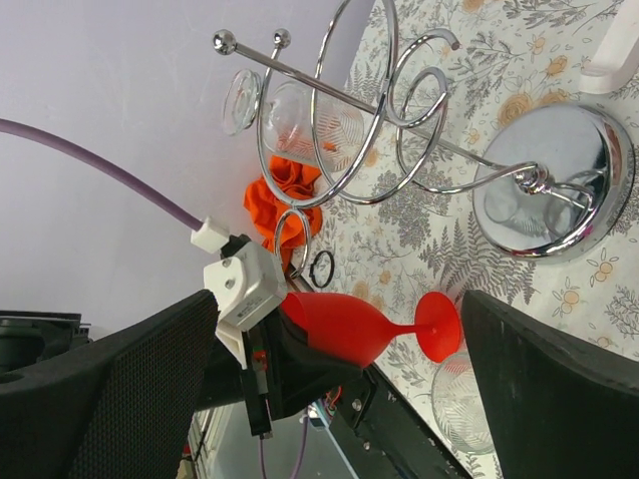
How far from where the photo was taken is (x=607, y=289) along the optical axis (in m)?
0.328

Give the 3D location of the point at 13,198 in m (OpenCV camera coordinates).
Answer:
(-0.454, -0.060, 0.663)

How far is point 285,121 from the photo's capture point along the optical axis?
37.4 centimetres

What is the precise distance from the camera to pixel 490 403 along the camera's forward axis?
0.121 meters

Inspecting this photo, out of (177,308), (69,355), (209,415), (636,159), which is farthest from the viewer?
(209,415)

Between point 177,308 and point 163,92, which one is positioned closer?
point 177,308

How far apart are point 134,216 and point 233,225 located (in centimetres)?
16.8

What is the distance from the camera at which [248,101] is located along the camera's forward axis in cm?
34.4

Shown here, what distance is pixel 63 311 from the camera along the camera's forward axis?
75.2 centimetres

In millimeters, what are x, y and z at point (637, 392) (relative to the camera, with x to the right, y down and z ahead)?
(47, 22, 60)

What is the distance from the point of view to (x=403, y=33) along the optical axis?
0.628 meters

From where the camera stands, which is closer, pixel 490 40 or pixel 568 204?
pixel 568 204

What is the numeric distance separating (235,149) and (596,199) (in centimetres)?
57.9

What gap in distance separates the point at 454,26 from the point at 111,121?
20.16 inches

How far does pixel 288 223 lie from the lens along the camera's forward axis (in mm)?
751

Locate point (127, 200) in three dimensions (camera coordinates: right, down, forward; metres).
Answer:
(-0.313, -0.063, 0.725)

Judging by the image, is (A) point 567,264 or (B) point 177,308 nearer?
(B) point 177,308

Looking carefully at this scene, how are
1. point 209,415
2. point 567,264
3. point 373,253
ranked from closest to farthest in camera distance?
point 567,264, point 373,253, point 209,415

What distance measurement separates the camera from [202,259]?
2.670 ft

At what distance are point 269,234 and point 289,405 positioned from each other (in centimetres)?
45.4

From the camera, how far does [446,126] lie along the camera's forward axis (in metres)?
0.516

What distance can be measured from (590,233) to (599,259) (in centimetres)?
2.2

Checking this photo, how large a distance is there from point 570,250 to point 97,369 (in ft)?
1.212
